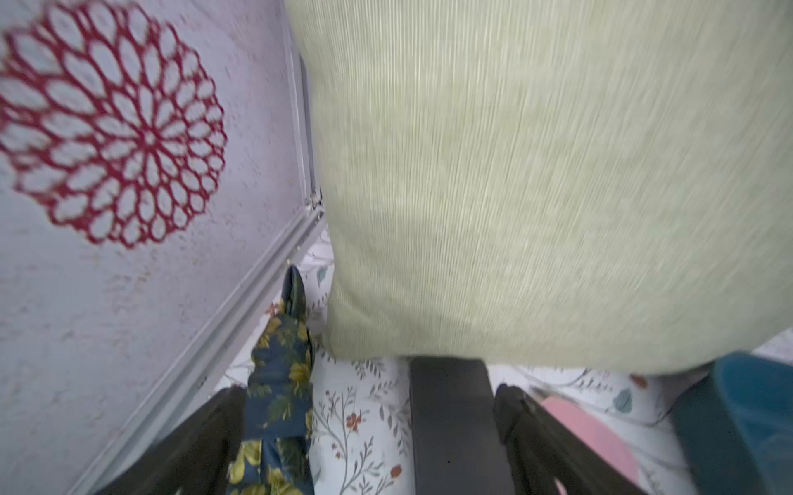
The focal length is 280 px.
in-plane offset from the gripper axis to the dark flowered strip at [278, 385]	left 0.073 m, down 0.093 m
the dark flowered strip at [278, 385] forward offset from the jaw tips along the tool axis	0.079 m
